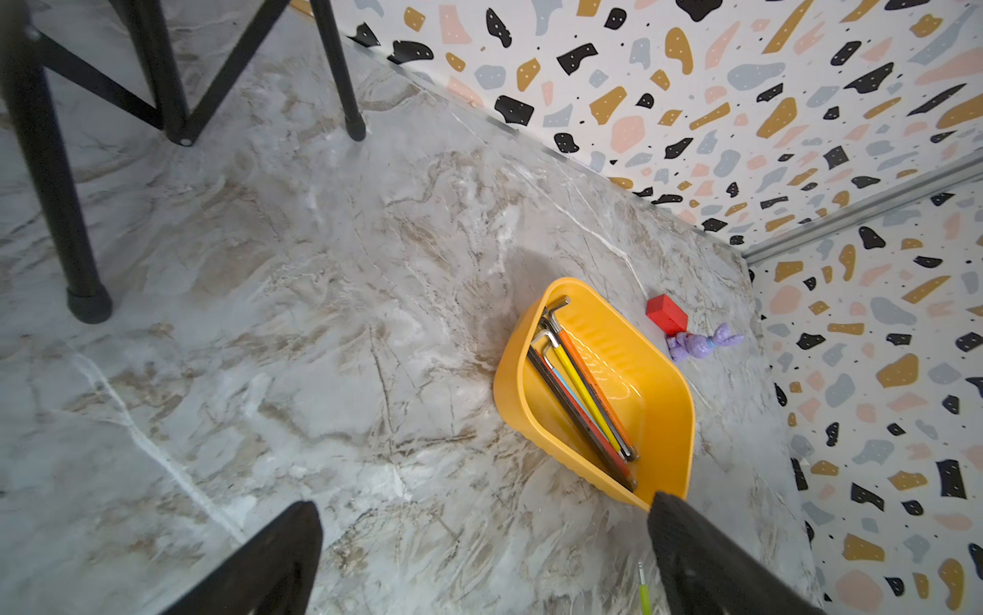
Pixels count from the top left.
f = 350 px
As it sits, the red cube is 30 millimetres tall.
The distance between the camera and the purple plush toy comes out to 500 millimetres.
